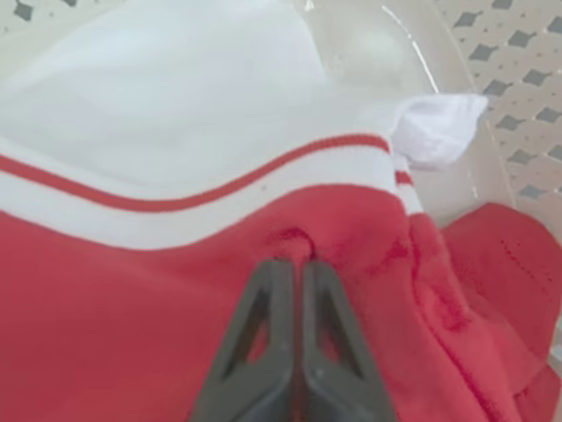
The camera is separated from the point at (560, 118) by 19 cm.
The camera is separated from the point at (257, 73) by 19 cm.
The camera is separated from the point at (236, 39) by 18 cm.
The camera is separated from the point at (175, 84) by 18 cm.
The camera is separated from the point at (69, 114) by 17 cm.
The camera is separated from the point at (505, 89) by 20 cm.
